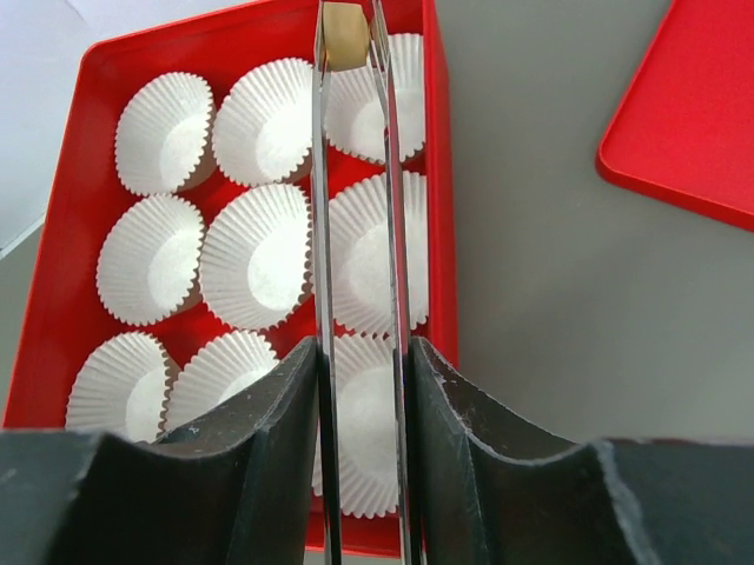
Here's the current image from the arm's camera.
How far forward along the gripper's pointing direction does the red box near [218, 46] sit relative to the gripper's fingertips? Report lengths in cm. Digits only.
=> 19.2
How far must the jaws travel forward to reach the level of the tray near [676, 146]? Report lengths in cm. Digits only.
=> 10.9
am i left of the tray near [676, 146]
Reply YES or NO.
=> YES
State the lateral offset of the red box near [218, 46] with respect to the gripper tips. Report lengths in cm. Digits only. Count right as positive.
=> -8.6
